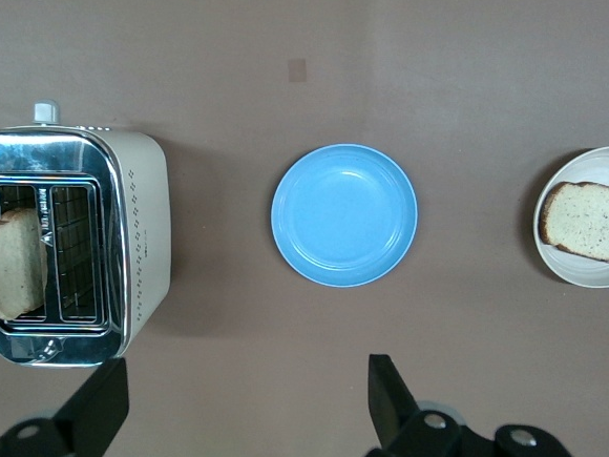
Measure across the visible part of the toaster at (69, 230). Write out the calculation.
Physical size ≈ 24.9 cm
Edge pixels: (63, 126), (79, 365)
Apparent size = sqrt((79 - 63)^2 + (365 - 126)^2) = 240 px
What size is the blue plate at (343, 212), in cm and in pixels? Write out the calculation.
Physical size ≈ 20.1 cm
Edge pixels: (271, 215), (417, 215)
Apparent size = 417 - 271 = 146 px
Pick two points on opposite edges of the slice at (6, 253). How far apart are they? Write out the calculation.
Physical size ≈ 9.7 cm
Edge pixels: (0, 218), (17, 316)
Apparent size = sqrt((17 - 0)^2 + (316 - 218)^2) = 99 px
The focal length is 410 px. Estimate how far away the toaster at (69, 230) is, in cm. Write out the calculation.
Depth = focal length * physical size / apparent size = 410 * 24.9 / 240 = 42.5 cm
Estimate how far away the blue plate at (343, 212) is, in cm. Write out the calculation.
Depth = focal length * physical size / apparent size = 410 * 20.1 / 146 = 56.4 cm
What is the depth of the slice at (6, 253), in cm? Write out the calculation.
Depth = focal length * physical size / apparent size = 410 * 9.7 / 99 = 40.2 cm
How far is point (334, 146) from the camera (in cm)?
53.8
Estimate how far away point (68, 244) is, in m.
0.417
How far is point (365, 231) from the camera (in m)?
0.575
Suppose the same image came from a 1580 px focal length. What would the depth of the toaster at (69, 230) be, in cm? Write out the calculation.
Depth = focal length * physical size / apparent size = 1580 * 24.9 / 240 = 163.9 cm
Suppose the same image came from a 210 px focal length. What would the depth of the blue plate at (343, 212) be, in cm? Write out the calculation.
Depth = focal length * physical size / apparent size = 210 * 20.1 / 146 = 28.9 cm
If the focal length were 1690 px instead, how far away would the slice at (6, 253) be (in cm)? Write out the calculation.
Depth = focal length * physical size / apparent size = 1690 * 9.7 / 99 = 165.6 cm
